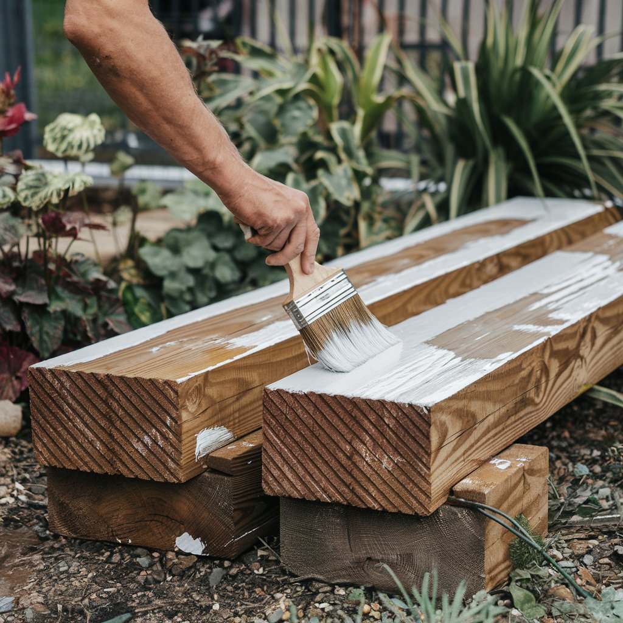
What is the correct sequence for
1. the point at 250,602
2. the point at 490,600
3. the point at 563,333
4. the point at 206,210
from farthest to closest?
the point at 206,210, the point at 563,333, the point at 250,602, the point at 490,600

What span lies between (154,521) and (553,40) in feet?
17.2

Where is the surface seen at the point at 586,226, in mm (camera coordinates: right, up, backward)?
(1174, 364, -3857)

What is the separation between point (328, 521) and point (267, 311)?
0.79 meters

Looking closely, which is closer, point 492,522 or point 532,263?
point 492,522

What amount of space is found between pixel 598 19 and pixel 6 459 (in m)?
5.66

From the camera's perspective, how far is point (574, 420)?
297cm

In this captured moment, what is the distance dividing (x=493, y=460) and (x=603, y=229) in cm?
224

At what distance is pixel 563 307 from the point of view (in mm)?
2477

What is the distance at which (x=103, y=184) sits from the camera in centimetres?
538

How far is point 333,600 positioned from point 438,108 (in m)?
3.21

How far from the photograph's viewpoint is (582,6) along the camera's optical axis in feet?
23.5

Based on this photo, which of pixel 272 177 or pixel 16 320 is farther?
pixel 272 177

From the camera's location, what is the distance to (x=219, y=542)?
204cm

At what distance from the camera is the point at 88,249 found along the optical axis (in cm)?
393

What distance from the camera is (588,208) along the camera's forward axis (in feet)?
13.0

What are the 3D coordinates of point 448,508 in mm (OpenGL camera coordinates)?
(271, -391, -1793)

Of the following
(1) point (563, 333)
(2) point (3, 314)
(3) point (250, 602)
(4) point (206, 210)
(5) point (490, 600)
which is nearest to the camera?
(5) point (490, 600)

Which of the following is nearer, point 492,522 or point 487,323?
point 492,522

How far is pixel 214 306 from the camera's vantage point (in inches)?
103

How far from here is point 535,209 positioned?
4.00 m

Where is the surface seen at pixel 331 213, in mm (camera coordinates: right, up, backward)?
(92, 452, -4191)

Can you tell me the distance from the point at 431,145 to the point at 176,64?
11.1 ft
